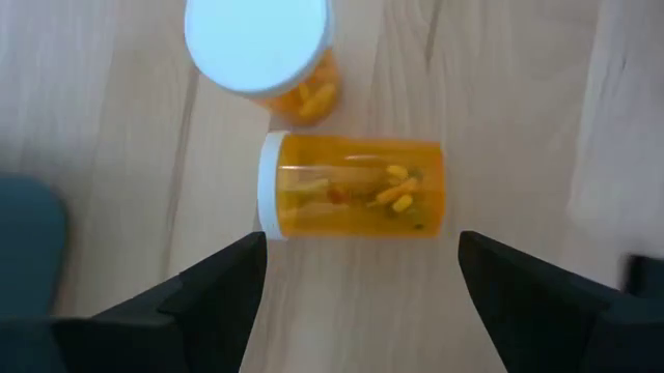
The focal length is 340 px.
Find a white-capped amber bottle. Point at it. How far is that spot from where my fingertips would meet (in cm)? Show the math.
Where the fingertips would meet: at (365, 248), depth: about 11.0 cm
White-capped amber bottle: at (347, 187), depth: about 12.3 cm
Ahead = object depth - fingertip depth = 12.3 - 11.0 = 1.3 cm
Right of the fingertips: about -0.6 cm
Down from the fingertips: about -2.0 cm
Straight-line distance = sqrt(ahead^2 + right^2 + down^2) = sqrt(1.3^2 + (-0.6)^2 + (-2.0)^2) = 2.5 cm
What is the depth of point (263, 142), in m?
0.17
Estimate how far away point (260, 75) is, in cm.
9.8
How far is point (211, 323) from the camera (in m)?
0.07
